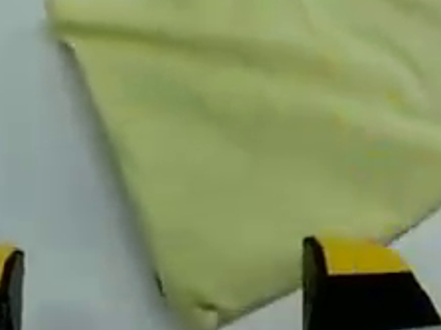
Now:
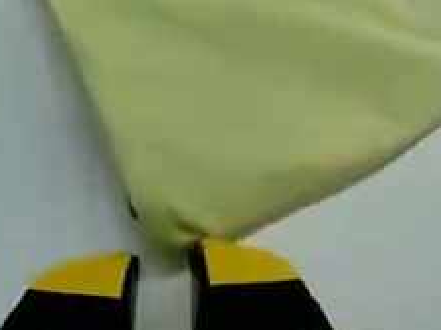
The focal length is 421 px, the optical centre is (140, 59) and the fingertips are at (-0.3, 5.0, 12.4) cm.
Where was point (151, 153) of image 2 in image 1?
[178, 240]
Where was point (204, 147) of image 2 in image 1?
[227, 237]
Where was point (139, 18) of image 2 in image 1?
[174, 111]
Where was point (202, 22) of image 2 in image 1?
[233, 116]
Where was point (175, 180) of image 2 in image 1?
[199, 265]
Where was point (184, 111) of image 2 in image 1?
[212, 204]
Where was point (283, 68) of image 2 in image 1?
[305, 162]
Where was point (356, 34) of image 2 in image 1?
[373, 126]
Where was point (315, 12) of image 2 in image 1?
[339, 101]
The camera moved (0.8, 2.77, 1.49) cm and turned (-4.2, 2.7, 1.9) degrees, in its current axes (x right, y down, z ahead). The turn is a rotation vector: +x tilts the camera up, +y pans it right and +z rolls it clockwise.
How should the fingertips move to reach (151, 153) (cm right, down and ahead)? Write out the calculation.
In image 1: (178, 240)
Lens distortion: too large to triangulate
Depth by eye ≈ 14.6 cm
Right of the camera = (x - centre x) × depth / focal length = (151 - 140) × 14.6 / 421 = 0.4 cm
Down from the camera = (y - centre y) × depth / focal length = (153 - 59) × 14.6 / 421 = 3.3 cm
Offset = (right, down, depth) - fingertips = (0.4, 3.3, 14.6) - (-0.3, 5.0, 12.4) = (0.7, -1.7, 2.2) cm
Would the fingertips close on that exact spot? no
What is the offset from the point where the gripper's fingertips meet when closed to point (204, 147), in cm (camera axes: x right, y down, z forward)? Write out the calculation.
In image 1: (227, 237)
Lens distortion: too large to triangulate
Depth by eye ≈ 14.8 cm
Right of the camera = (x - centre x) × depth / focal length = (204 - 140) × 14.8 / 421 = 2.2 cm
Down from the camera = (y - centre y) × depth / focal length = (147 - 59) × 14.8 / 421 = 3.1 cm
Offset = (right, down, depth) - fingertips = (2.2, 3.1, 14.8) - (-0.3, 5.0, 12.4) = (2.5, -1.9, 2.4) cm
Would the fingertips close on that exact spot? no
